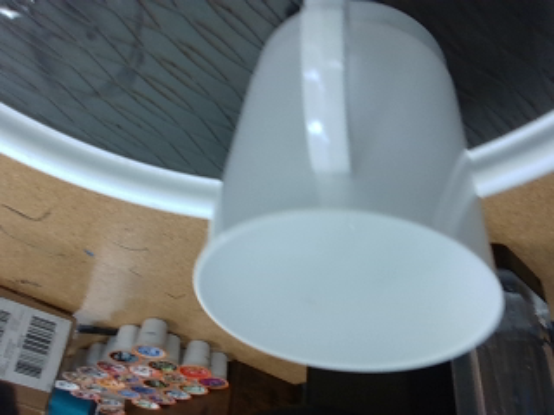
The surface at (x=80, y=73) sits 18.8 cm from the camera.
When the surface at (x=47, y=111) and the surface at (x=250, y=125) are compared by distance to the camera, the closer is the surface at (x=250, y=125).
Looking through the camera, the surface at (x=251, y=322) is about 15.2 cm away.
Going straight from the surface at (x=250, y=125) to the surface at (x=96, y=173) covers 10.4 cm.
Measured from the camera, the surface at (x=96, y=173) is 21.6 cm away.
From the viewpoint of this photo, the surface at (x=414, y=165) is 11.3 cm away.
